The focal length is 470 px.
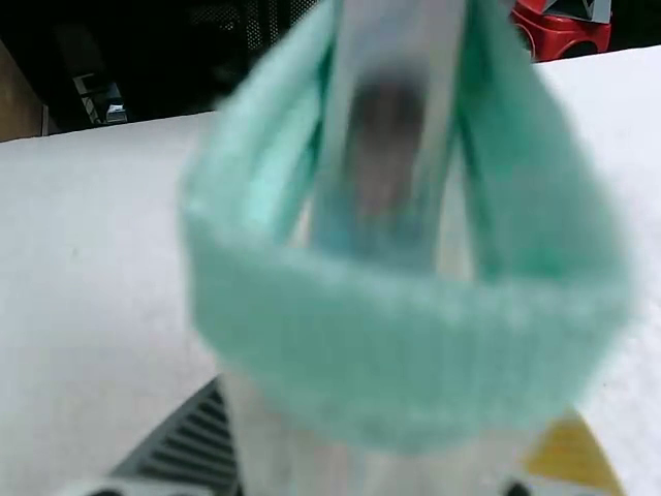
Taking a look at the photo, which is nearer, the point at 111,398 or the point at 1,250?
the point at 111,398

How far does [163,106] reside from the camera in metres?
0.620

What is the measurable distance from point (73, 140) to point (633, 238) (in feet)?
1.536

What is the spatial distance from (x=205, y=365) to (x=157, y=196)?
6.43 inches

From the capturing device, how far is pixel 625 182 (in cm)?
38.7

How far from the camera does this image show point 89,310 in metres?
0.293

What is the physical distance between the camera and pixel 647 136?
43.6 centimetres

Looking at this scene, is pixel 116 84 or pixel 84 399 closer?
pixel 84 399

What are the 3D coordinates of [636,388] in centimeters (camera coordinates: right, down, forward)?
(16.9, 7.6, 25.7)

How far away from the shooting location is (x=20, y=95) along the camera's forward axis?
3.869ft

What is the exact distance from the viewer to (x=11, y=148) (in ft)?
1.354

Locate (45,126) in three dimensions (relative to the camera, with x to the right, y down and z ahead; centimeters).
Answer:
(-78.4, -33.8, 128.5)

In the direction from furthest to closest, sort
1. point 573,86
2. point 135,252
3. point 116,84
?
point 116,84 > point 573,86 > point 135,252

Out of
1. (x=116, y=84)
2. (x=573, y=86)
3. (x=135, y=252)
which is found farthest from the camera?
(x=116, y=84)

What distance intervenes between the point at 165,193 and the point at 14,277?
4.65 inches

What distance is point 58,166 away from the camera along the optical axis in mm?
395

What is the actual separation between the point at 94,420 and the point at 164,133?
0.898 feet

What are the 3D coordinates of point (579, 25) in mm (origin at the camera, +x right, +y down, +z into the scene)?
(848, -764, 1592)

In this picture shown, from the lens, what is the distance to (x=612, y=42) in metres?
1.689

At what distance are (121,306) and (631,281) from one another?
0.333 m

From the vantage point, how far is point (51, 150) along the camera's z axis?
16.18 inches

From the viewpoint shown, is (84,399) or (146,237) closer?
(84,399)
